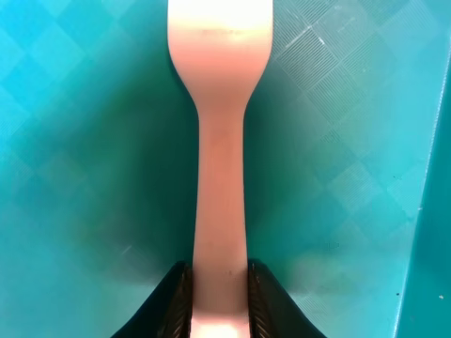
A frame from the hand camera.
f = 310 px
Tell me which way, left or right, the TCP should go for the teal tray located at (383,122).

right

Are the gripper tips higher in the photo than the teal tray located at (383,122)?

no

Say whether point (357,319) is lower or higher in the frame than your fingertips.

lower

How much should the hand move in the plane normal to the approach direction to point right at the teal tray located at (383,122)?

right by 4.7 cm / up by 4.7 cm

